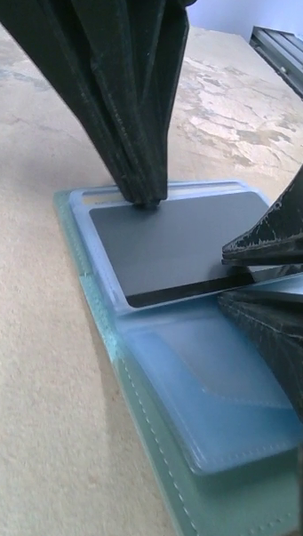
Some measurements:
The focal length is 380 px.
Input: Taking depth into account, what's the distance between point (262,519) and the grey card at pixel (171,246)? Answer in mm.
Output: about 102 mm
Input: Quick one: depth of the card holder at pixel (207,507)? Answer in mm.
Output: about 98 mm
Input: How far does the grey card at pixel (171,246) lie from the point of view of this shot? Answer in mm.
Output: about 166 mm
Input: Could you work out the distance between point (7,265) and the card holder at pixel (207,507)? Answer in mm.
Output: about 110 mm
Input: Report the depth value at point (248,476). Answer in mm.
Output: about 105 mm
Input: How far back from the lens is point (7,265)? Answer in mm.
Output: about 154 mm
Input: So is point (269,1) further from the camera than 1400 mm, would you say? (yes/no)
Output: no
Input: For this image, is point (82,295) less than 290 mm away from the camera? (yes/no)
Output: yes
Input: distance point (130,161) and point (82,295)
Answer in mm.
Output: about 56 mm
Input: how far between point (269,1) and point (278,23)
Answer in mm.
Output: about 39 mm
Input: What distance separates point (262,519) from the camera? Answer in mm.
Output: about 98 mm
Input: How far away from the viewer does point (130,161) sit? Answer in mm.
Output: about 152 mm
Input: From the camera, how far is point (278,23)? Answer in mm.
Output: about 633 mm
